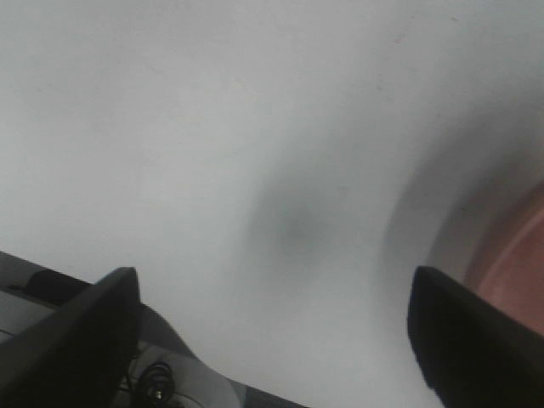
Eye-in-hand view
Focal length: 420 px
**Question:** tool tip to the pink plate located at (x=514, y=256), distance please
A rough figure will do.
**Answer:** 14 cm

